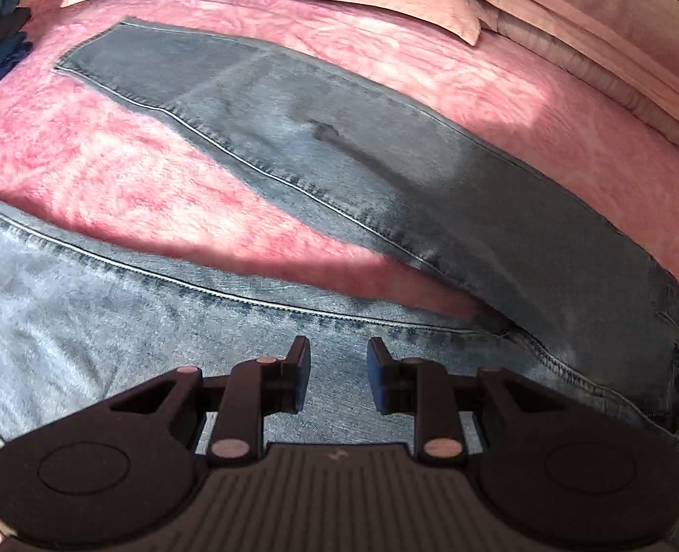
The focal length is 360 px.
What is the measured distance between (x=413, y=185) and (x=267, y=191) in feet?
0.405

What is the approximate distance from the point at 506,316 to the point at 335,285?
0.403ft

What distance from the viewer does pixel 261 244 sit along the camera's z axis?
0.258m

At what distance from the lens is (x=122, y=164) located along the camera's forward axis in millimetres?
275

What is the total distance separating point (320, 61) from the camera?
37.3 centimetres

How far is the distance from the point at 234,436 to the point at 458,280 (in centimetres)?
21.1

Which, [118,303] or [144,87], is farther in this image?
[144,87]

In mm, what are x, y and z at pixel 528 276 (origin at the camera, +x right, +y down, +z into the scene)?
(155, 2, 270)

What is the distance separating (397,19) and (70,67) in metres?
0.492

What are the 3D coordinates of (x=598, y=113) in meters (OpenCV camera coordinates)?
(0.421, -0.256, 0.433)

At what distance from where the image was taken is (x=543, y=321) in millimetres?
238

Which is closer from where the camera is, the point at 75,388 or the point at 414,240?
the point at 75,388

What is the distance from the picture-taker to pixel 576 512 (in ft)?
0.129

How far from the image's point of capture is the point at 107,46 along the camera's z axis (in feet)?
1.192

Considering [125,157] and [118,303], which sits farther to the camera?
[125,157]

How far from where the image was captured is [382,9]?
1.495 ft

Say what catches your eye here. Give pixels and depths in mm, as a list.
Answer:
- fluffy pink blanket (100,164): 272 mm

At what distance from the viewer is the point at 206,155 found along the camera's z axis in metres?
0.290
